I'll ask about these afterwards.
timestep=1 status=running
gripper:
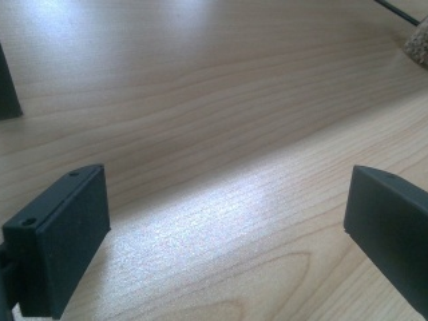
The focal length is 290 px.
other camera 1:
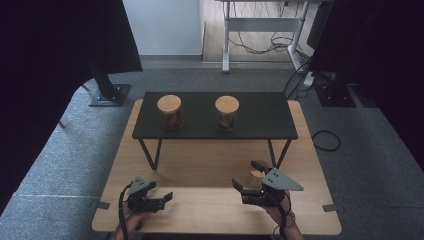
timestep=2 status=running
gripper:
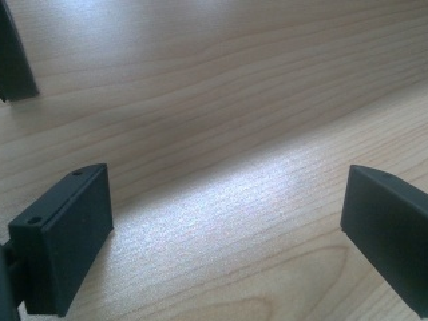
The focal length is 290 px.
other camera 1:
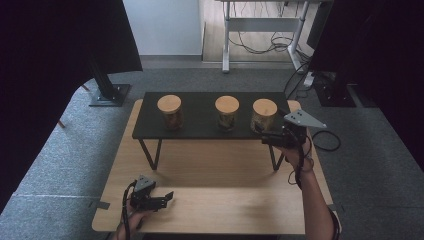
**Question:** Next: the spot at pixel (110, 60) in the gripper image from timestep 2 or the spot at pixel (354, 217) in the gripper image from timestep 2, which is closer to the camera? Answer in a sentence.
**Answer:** The spot at pixel (354, 217) in the gripper image from timestep 2 sits closer.

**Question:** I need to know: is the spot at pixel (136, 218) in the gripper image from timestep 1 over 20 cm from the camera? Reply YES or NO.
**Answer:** NO.

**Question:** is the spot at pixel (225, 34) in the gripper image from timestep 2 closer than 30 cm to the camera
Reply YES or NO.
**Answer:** YES.

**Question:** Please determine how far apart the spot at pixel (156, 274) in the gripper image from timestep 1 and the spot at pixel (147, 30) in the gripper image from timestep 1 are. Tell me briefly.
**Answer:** 17.1 cm

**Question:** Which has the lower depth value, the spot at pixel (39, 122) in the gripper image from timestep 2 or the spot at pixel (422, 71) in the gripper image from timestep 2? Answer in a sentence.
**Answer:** The spot at pixel (39, 122) in the gripper image from timestep 2 is closer to the camera.

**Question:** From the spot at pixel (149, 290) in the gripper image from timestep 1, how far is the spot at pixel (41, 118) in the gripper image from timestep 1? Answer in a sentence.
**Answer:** I'd say 9.5 cm.

